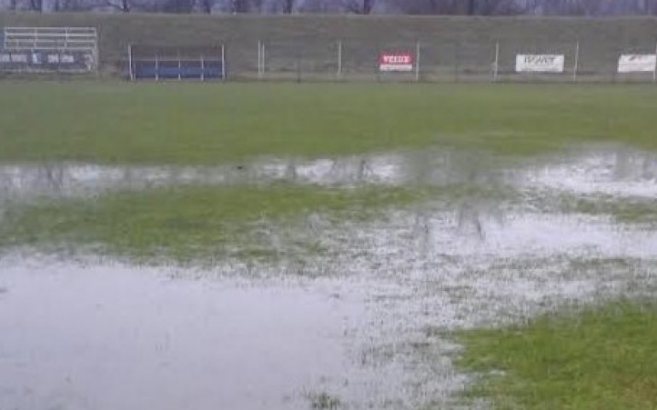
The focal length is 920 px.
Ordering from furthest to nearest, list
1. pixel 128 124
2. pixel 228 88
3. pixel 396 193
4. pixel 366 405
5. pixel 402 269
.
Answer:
pixel 228 88, pixel 128 124, pixel 396 193, pixel 402 269, pixel 366 405

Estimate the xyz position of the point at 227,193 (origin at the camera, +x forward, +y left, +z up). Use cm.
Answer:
(1339, 147, 17)

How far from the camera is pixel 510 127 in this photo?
78.9ft

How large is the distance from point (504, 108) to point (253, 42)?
25.5 metres

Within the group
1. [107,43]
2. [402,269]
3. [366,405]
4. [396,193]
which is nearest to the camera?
[366,405]

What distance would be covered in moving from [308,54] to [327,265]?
147 ft

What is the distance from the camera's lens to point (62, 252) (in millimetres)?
9607

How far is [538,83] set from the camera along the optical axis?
162 ft

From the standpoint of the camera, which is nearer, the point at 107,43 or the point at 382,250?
the point at 382,250

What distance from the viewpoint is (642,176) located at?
1549 cm

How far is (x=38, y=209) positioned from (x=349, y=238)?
4.32 metres

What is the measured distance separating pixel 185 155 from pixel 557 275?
391 inches

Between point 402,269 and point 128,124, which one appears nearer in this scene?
point 402,269

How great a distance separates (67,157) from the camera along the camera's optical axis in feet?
55.3

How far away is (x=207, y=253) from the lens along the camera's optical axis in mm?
9623

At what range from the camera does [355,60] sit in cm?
5297

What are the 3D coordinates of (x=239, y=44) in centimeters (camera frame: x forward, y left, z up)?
(5290, 512, 930)

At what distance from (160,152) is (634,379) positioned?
42.8ft

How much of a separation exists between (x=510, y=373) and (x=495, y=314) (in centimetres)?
144

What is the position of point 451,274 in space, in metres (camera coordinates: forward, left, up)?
(8.96, -1.21, -0.68)

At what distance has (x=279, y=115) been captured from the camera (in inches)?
1033

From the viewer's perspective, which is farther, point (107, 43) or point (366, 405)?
point (107, 43)

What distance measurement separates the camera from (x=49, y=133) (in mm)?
20759
